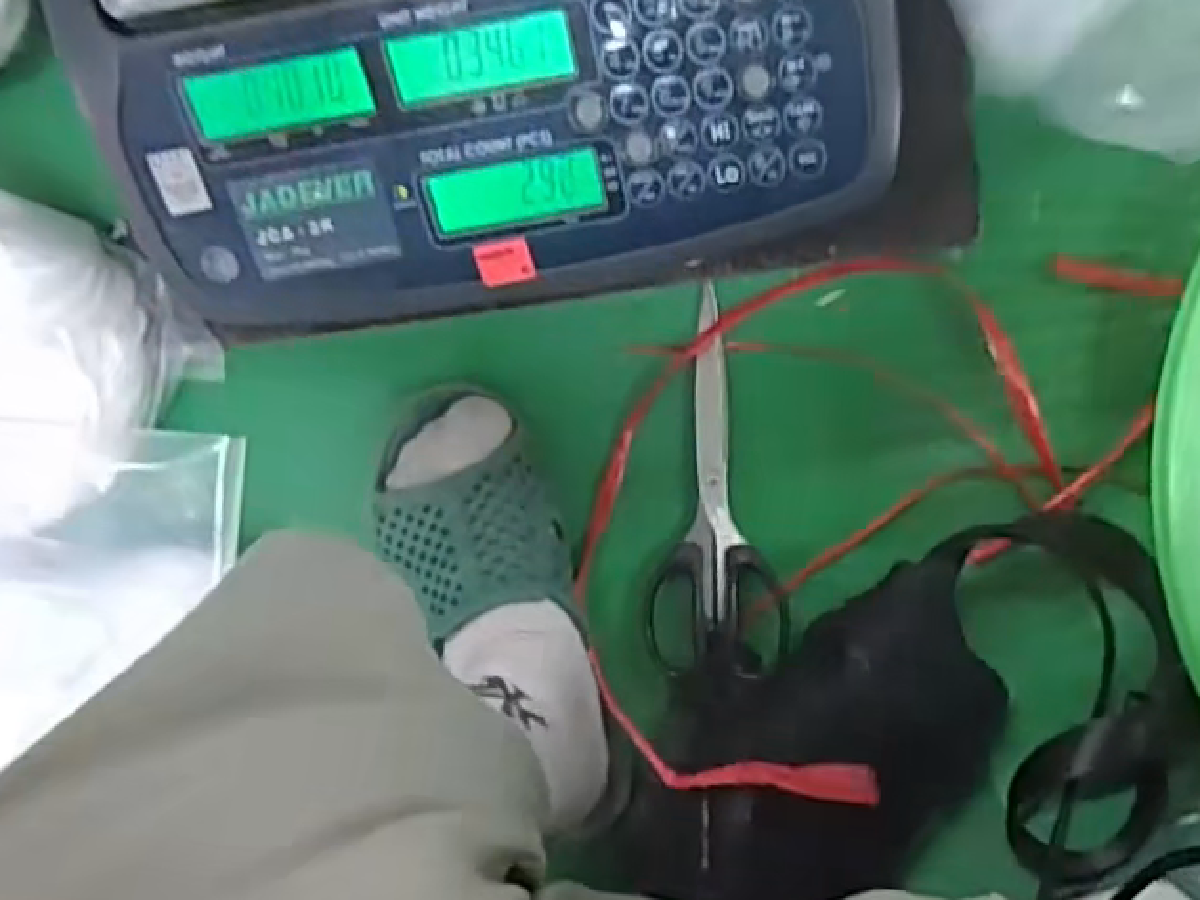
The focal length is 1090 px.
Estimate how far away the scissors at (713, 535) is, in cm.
56.7
